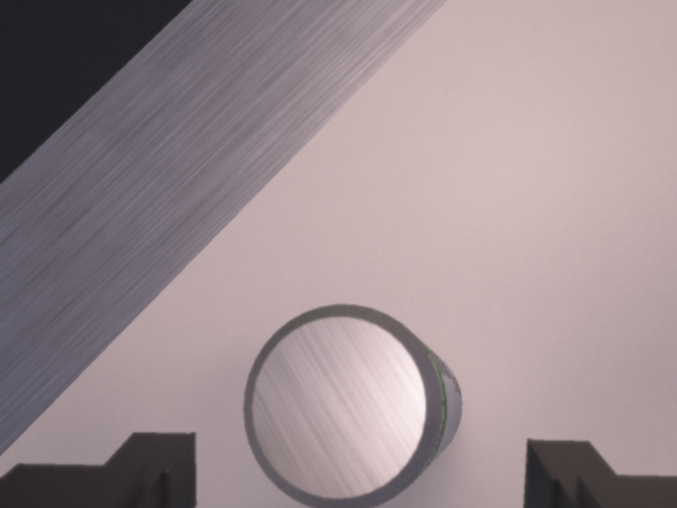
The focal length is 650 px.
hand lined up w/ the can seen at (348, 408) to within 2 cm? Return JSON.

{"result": true}

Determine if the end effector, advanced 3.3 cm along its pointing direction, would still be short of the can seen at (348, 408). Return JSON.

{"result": false}

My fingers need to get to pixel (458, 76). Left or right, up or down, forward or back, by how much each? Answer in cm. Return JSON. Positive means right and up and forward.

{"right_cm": 4.6, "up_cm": 11.4, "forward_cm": 19.4}

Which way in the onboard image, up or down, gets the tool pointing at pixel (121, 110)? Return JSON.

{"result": "up"}

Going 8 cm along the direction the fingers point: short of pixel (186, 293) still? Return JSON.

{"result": true}

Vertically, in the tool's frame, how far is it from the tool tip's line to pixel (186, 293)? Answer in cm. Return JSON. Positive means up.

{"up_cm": 0.7}

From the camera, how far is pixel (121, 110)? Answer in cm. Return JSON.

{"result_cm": 35.3}

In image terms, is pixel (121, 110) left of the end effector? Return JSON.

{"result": true}

